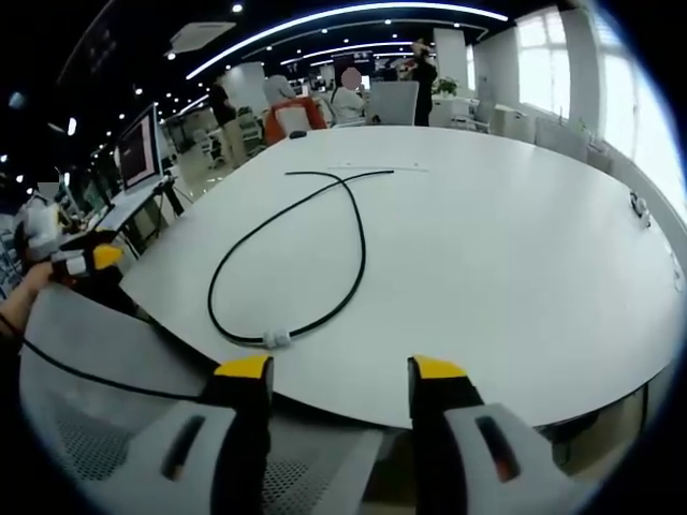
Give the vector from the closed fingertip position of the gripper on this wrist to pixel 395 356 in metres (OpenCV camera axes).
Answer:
(0.052, 0.044, 0.099)

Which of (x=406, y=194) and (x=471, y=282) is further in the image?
(x=406, y=194)

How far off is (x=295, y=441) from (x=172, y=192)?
0.833 m

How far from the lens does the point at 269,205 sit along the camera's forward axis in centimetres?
51.6

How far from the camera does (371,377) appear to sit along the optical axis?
0.213 m

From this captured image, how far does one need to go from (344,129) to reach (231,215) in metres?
0.794

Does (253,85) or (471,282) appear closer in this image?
(471,282)

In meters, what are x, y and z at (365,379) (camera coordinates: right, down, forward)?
(0.023, 0.125, 0.212)

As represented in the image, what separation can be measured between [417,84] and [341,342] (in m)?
1.556

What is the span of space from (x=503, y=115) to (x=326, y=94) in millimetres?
2213

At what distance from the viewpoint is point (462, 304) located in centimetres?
25.5

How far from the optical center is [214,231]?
48.1 cm

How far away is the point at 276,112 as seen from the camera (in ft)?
6.301

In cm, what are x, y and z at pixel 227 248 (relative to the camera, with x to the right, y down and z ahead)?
(-23.7, -2.3, 41.7)

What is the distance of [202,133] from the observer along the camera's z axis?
371.4 centimetres

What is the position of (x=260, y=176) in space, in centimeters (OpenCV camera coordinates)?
(-28.1, -28.0, 69.2)

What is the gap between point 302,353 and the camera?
0.798ft

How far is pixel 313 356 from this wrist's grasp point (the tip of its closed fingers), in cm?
12.9

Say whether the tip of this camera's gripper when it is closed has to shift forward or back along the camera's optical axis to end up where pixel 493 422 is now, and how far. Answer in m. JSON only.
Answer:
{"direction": "back", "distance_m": 0.082}

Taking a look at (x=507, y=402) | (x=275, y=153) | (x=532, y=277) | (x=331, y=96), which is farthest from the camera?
(x=331, y=96)

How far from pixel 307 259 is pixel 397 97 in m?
1.444

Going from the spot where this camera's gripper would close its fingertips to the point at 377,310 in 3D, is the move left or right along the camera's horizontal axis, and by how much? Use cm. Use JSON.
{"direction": "right", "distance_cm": 3.7}

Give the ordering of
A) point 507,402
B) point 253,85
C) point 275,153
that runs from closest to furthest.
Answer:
1. point 507,402
2. point 275,153
3. point 253,85

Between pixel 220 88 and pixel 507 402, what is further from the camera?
pixel 220 88

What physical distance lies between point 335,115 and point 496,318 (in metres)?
2.585

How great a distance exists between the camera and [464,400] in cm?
6.2

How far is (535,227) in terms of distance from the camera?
1.076 feet
